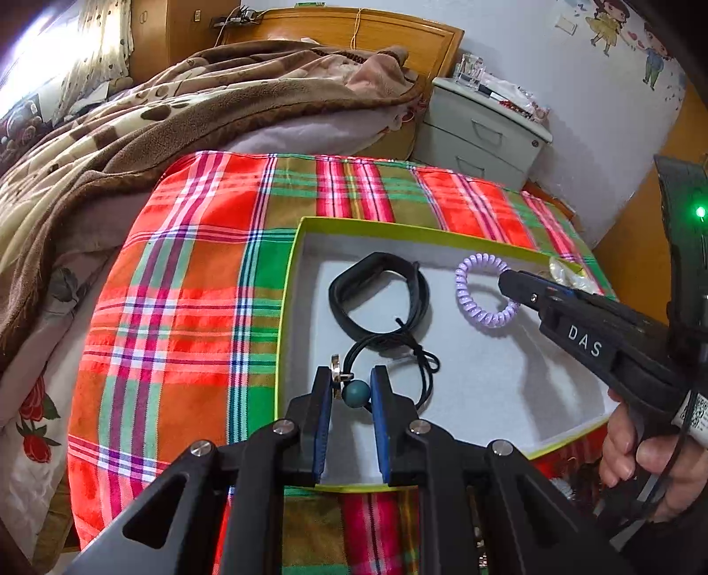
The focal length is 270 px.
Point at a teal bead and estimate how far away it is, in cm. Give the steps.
Pixel: (357, 392)
Opposite edges: (356, 379), (356, 408)
Size in the image = 408 − 379 = 29 px
Real size ≈ 1.3 cm
Distance = focal length × real size / size in the image = 270 × 1.3 / 29 = 12.1 cm
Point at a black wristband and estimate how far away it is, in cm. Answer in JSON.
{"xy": [376, 291], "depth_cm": 17.7}
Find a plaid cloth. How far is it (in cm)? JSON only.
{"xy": [186, 309], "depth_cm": 14.6}
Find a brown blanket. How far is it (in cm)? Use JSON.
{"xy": [176, 102], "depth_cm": 42.8}
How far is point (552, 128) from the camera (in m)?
0.751
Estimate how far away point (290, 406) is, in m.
0.091
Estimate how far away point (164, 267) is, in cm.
15.7
